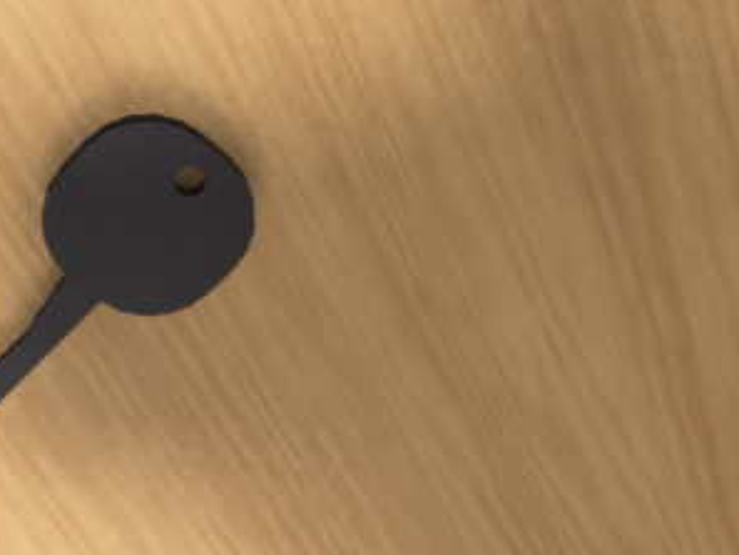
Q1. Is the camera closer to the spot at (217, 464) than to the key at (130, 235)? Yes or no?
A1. no

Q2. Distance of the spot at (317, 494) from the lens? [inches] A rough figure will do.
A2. 7in, roughly.

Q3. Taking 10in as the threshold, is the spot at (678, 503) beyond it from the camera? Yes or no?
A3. no

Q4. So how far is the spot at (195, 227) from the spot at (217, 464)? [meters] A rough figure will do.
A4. Roughly 0.04m.

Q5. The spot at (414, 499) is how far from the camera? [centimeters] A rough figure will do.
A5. Estimated at 18cm.

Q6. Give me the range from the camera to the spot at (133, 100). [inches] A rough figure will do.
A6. The depth is 6in.

